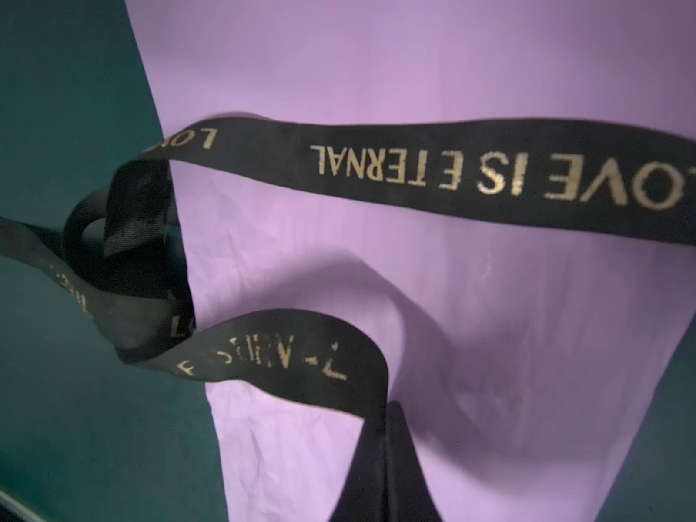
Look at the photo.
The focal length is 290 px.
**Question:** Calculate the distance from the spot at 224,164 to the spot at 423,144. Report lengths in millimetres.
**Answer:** approx. 83 millimetres

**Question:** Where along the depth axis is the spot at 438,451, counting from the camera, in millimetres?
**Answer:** approx. 118 millimetres

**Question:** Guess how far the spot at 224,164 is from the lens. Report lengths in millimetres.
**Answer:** approx. 129 millimetres

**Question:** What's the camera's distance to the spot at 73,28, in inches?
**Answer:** approx. 7.3 inches

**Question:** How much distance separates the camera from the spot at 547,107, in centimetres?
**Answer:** approx. 8.0 centimetres

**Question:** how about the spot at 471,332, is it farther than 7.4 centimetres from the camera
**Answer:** yep

